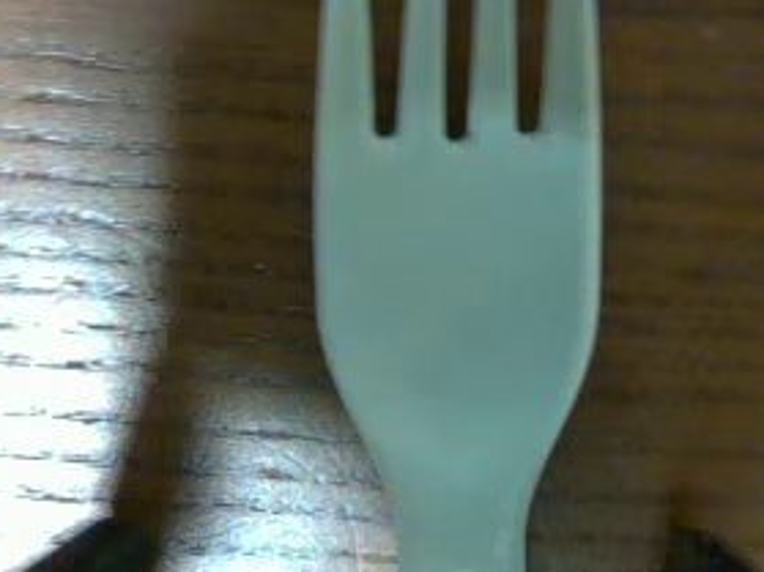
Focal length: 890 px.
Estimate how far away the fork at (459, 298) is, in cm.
8.3
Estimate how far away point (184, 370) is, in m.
0.091
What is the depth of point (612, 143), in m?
0.083
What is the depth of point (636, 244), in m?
0.086
